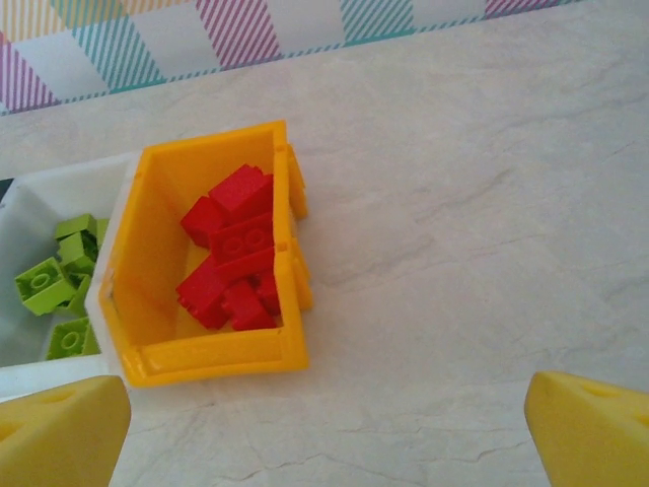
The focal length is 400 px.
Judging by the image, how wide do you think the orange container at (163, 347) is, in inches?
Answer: Roughly 4.9 inches.
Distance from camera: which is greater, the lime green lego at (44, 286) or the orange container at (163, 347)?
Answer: The lime green lego sits farther back.
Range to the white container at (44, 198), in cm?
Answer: About 34.4 centimetres from the camera.
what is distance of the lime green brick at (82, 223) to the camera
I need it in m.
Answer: 0.354 metres from the camera.
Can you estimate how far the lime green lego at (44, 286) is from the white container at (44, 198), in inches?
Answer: The distance is about 3.4 inches.
